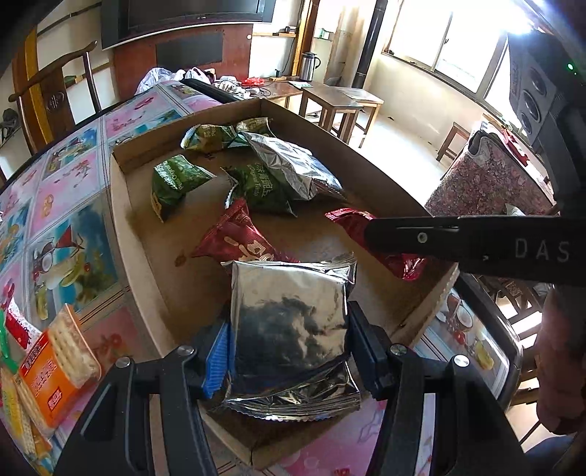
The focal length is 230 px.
distance from camera to the shallow cardboard box seen at (117, 190) ... 0.158 meters.
greater camera distance (the surface at (360, 302), the silver foil packet seen at (289, 315)) ... The surface at (360, 302).
viewer distance to the surface at (427, 137) ... 2.158 meters.
farther item, the surface at (286, 165) vs the surface at (178, 89) ... The surface at (178, 89).
